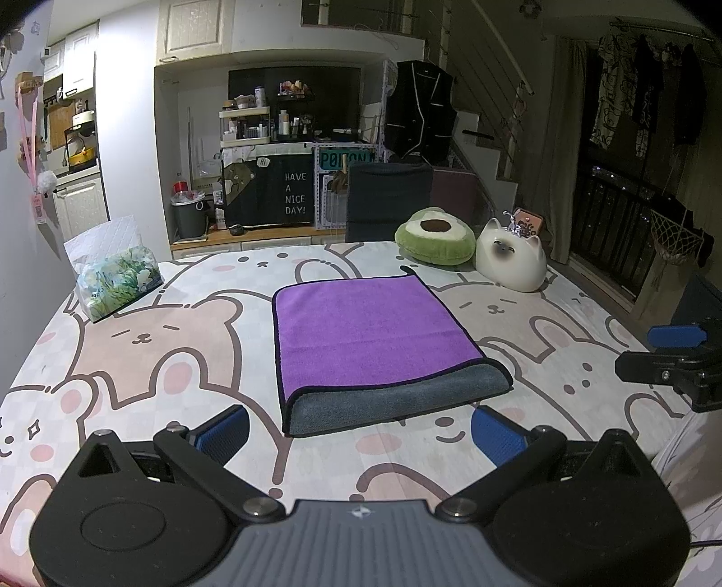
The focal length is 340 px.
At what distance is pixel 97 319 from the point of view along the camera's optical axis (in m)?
0.493

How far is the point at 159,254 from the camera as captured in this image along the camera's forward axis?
2.012 meters

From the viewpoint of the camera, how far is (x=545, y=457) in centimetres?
7.6

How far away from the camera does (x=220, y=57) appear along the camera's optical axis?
143.4 centimetres

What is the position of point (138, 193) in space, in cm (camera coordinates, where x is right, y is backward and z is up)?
(-144.6, -171.8, 89.3)

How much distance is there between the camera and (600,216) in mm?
2351

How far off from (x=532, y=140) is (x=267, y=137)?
2325mm

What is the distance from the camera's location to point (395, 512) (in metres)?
0.059

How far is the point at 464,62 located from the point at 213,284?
2316mm

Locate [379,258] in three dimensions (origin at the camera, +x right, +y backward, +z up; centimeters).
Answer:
(4.3, -73.7, 15.9)

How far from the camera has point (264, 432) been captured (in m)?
0.358

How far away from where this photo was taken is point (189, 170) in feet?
6.861

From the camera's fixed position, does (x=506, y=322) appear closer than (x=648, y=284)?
Yes

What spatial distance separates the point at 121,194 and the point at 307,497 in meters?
2.311

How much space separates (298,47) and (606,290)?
2.980 metres

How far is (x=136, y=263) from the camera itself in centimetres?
55.2

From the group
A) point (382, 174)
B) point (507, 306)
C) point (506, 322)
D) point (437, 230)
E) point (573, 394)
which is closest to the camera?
point (573, 394)

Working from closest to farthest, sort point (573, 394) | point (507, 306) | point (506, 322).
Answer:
point (573, 394)
point (506, 322)
point (507, 306)

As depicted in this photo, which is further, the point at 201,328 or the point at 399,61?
the point at 399,61

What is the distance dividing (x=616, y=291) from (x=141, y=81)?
12.477 ft

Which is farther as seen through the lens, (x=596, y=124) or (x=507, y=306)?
(x=596, y=124)

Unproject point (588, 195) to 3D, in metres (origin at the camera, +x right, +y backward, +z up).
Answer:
(2.115, -2.414, 1.248)

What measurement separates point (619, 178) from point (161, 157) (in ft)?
11.560
